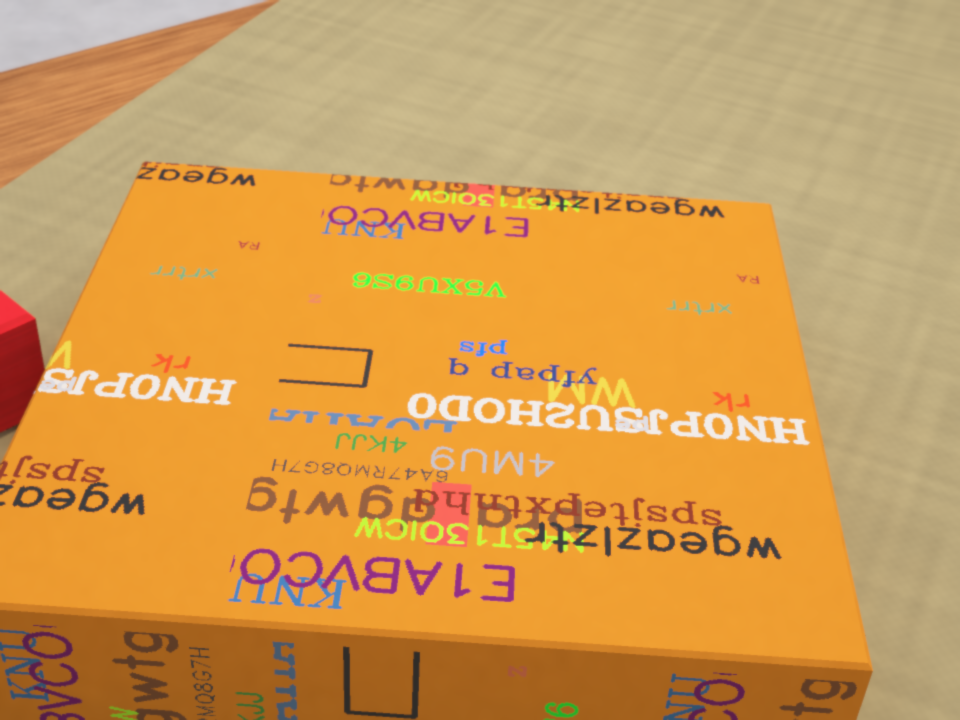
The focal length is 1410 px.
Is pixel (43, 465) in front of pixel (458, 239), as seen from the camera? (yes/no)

yes

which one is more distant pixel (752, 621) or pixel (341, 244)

pixel (341, 244)

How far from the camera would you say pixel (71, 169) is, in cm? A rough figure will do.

around 38 centimeters

